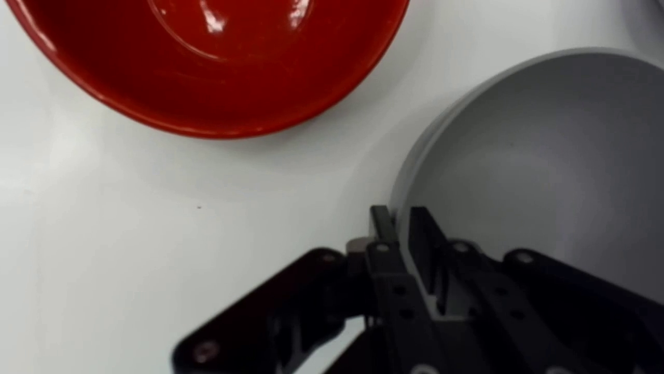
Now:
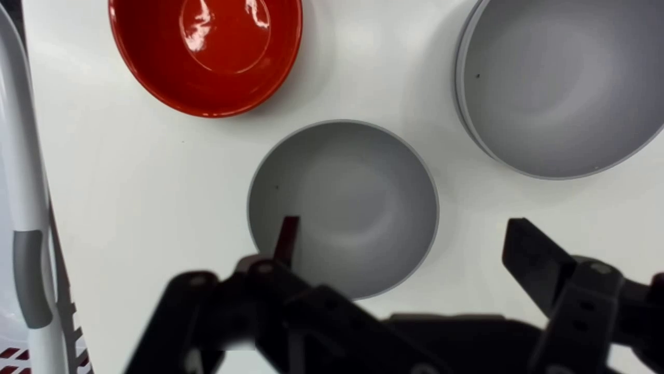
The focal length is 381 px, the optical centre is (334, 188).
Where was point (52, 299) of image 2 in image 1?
out of view
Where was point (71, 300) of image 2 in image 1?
out of view
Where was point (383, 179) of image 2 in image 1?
[553, 171]
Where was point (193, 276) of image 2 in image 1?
on the gripper
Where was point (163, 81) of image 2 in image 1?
[147, 91]
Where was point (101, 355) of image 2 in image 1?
out of view
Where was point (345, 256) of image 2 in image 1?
hidden
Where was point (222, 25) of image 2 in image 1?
out of view
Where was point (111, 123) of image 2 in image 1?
[50, 213]
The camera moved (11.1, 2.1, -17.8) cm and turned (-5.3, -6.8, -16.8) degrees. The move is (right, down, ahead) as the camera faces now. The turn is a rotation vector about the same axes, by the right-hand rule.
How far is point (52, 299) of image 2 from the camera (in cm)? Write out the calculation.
Match in image 1: out of view, so can't triangulate
Depth by eye ≈ 44.3 cm
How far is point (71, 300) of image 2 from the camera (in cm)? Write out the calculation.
Match in image 1: out of view, so can't triangulate
Depth by eye ≈ 46.6 cm
